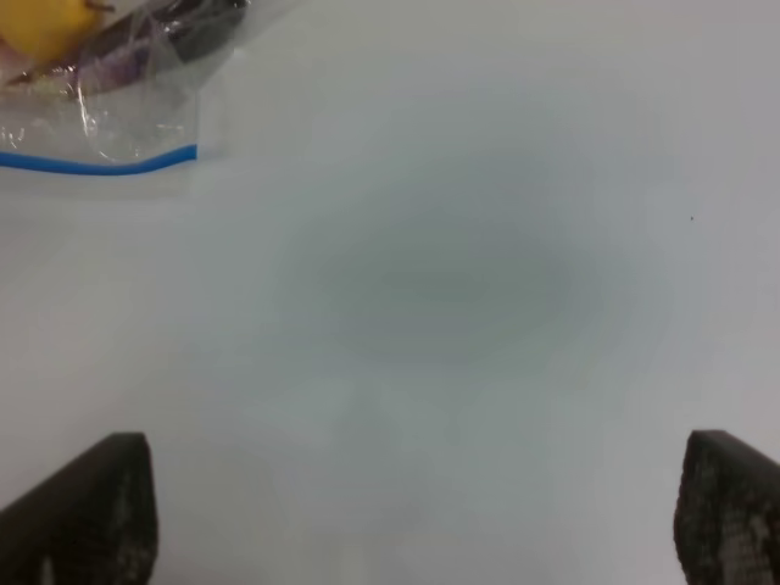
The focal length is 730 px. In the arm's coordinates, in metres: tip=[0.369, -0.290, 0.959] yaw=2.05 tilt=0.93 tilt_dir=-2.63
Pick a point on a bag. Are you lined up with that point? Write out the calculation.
Bag: pixel (104, 99)
Going straight down, the gripper lands: below the image
Gap right in the image ≈ -0.198 m
Gap up in the image ≈ 0.325 m
Image right, in the arm's axes = (cos(yaw), sin(yaw)) = (cos(2.05), sin(2.05)) = (-0.461, 0.887)
Image up, in the arm's axes = (-sin(yaw), cos(yaw)) = (-0.887, -0.461)
Move = gap right · image right + gap up · image up = -0.198 · (-0.461, 0.887) + 0.325 · (-0.887, -0.461) = (-0.197, -0.325) m
New position = tip + move = (0.369, -0.290) + (-0.197, -0.325) = (0.172, -0.615) m
Length of the move = √((-0.197)² + (-0.325)²) = 0.380 m
Lined up (within 0.02 m)? 0.380 ≥ 0.02, so no
